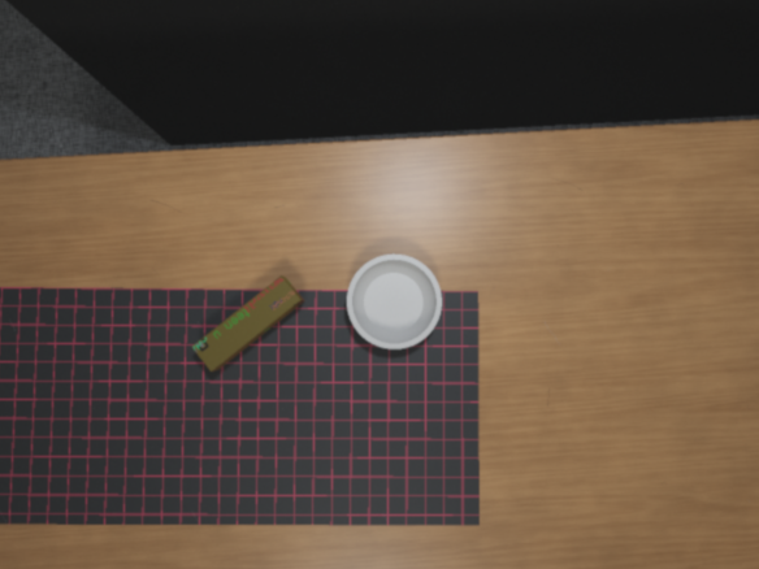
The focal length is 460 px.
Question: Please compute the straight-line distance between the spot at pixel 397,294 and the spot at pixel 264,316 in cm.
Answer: 11 centimetres

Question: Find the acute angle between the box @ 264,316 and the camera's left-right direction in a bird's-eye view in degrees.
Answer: 39°

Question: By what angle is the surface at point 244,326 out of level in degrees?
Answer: 0°

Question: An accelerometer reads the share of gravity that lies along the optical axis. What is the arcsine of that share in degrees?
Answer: 85°

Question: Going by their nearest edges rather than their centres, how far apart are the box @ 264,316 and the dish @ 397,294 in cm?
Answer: 4 centimetres

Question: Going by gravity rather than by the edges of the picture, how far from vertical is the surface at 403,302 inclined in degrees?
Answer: 90°

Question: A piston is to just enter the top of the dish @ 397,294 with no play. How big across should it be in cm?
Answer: 7 centimetres

